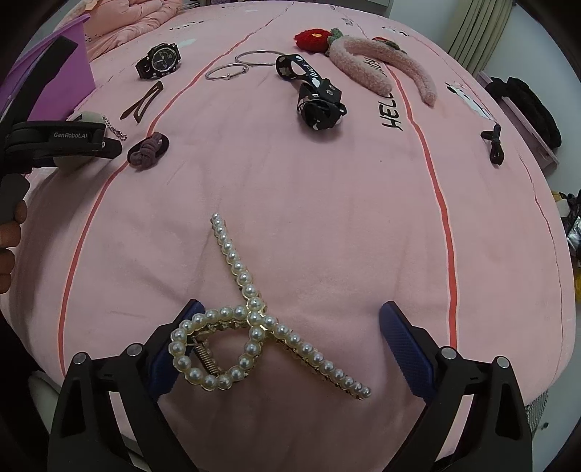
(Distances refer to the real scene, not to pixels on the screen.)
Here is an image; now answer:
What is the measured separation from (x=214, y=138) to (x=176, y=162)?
0.110 feet

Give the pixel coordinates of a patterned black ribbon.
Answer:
[316, 98]

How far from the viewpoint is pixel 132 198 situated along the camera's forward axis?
12.0 cm

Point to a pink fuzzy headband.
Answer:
[381,62]

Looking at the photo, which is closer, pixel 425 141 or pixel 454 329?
pixel 454 329

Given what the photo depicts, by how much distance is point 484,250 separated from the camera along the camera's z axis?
12.3cm

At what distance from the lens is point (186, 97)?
17.0cm

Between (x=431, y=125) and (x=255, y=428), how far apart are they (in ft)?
0.968

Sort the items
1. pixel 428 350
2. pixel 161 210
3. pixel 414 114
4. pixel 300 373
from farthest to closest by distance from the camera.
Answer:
pixel 414 114, pixel 161 210, pixel 300 373, pixel 428 350

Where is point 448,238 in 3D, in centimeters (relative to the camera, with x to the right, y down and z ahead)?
(10.6, -0.7, 12.4)

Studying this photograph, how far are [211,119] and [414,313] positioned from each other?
0.657 ft

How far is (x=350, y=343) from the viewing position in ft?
0.323

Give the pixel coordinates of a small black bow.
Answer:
(494, 143)

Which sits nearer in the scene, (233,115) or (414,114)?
(233,115)

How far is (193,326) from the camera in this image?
82 millimetres

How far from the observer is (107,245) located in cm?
10.6

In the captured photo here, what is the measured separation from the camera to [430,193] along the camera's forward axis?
0.138m

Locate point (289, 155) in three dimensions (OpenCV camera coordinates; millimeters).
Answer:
(-2, -62, 140)

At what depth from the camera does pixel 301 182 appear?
0.432 feet

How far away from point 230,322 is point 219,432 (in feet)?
0.199
